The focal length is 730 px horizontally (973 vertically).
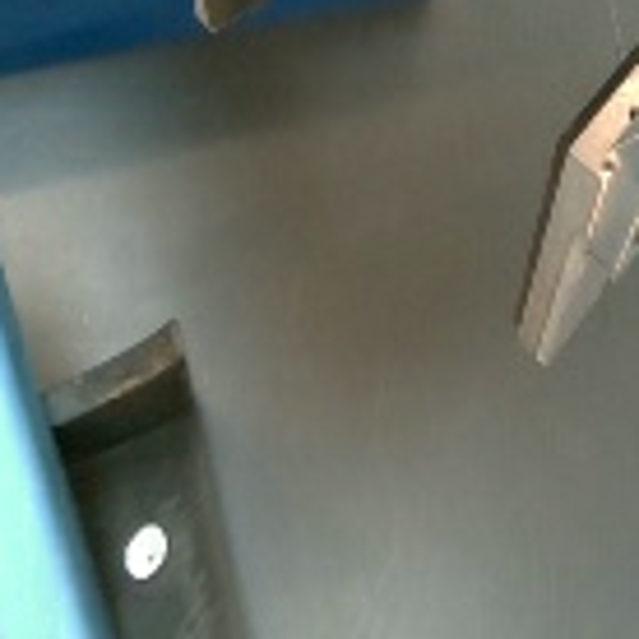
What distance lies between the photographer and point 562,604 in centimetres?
23.2

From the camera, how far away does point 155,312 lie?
0.762 ft

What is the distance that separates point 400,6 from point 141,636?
181 mm

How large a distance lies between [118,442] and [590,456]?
0.152 m

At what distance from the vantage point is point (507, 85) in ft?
0.858

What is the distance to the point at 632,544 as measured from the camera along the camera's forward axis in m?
0.238

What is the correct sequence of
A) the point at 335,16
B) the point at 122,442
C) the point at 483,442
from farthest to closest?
the point at 335,16 → the point at 483,442 → the point at 122,442

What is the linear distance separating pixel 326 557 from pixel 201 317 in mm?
69

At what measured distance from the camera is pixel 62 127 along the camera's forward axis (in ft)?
0.784

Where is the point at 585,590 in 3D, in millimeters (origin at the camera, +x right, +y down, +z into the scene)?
(86, 66, 234)

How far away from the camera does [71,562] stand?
0.519ft

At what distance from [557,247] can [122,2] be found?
0.522ft

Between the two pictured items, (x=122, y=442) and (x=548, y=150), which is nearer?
(x=122, y=442)

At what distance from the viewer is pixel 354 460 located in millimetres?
232

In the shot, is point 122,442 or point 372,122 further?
point 372,122

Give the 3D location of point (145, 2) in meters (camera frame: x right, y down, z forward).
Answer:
(-0.055, -0.076, 0.227)

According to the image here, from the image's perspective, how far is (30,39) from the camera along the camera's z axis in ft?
0.746

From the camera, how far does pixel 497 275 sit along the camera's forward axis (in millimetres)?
248

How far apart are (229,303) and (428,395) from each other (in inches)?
2.72

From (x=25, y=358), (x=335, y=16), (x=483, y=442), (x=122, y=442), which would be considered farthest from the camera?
(x=335, y=16)

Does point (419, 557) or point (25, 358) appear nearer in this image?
point (25, 358)

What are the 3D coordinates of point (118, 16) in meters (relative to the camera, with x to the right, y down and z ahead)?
(-0.064, -0.073, 0.229)

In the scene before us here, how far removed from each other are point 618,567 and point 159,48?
0.662ft
